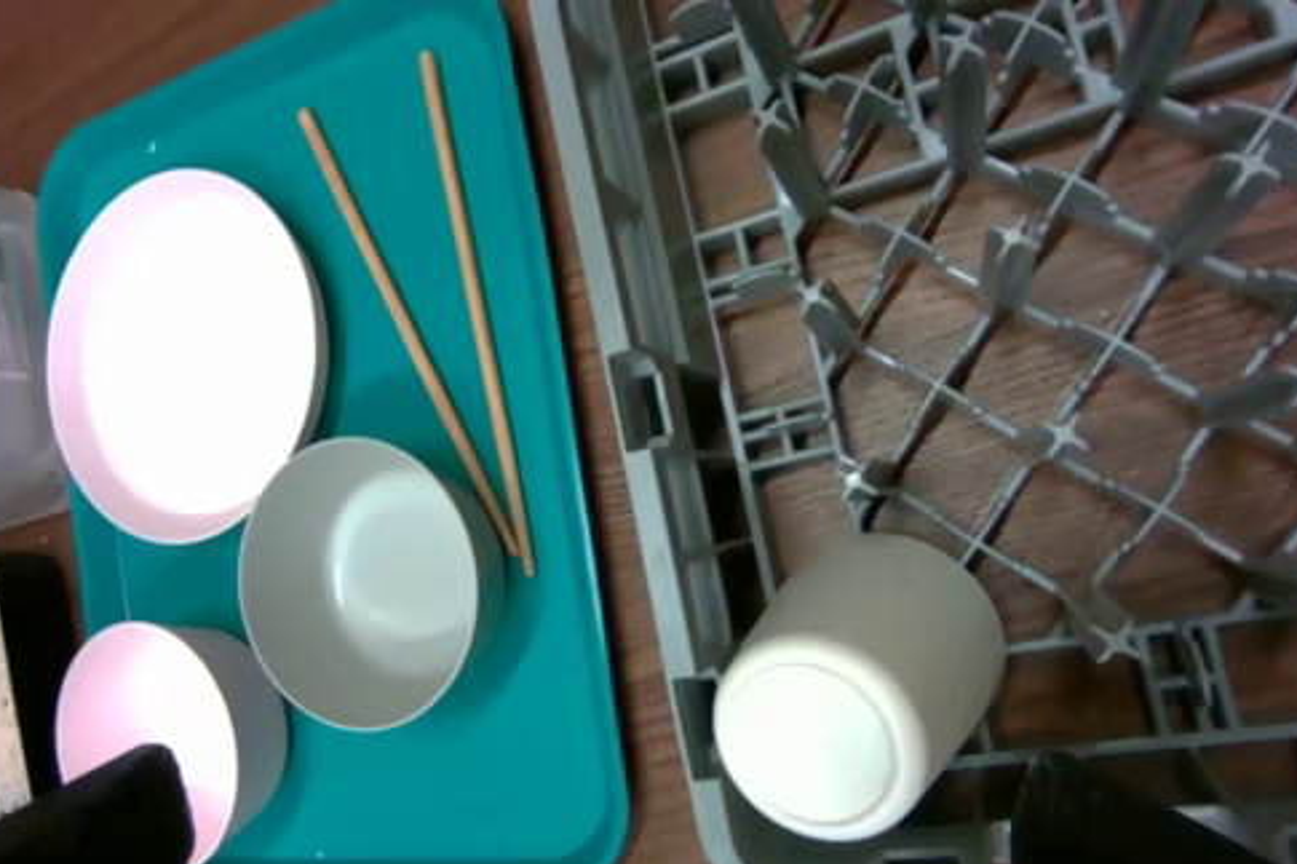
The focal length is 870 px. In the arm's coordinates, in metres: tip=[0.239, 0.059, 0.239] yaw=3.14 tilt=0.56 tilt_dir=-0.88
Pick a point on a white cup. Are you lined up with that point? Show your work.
White cup: at (859, 688)
Where the gripper would land: (804, 607)
Error right in the picture: about 0.016 m
Error up in the picture: about -0.017 m
Picture right, in the arm's axes = (cos(yaw), sin(yaw)) = (cos(3.14), sin(3.14)) = (-1.000, 0.002)
Picture up, in the arm's axes = (-sin(yaw), cos(yaw)) = (-0.002, -1.000)
Move = error right * picture right + error up * picture up = 0.016 * (-1.000, 0.002) + (-0.017) * (-0.002, -1.000) = (-0.016, 0.017) m
Target = tip + move = (0.239, 0.059) + (-0.016, 0.017) = (0.223, 0.076) m
Length of the move = sqrt((-0.016)^2 + 0.017^2) = 0.023 m
Lined up (within 0.02 m)? 0.023 >= 0.02, so no
